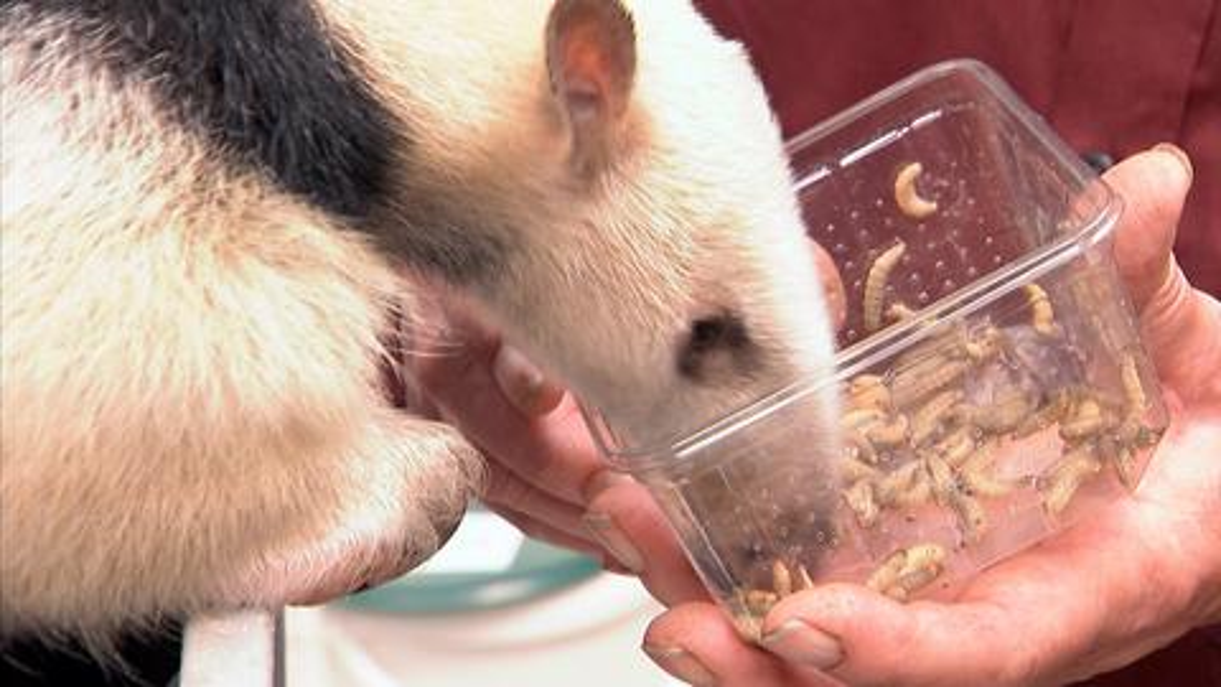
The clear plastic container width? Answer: 10.6 centimetres
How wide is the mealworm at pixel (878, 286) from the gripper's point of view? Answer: 0.5 centimetres
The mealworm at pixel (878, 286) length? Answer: 2.5 centimetres
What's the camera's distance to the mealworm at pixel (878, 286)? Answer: 75.6 centimetres
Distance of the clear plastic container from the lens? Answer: 67.7 centimetres
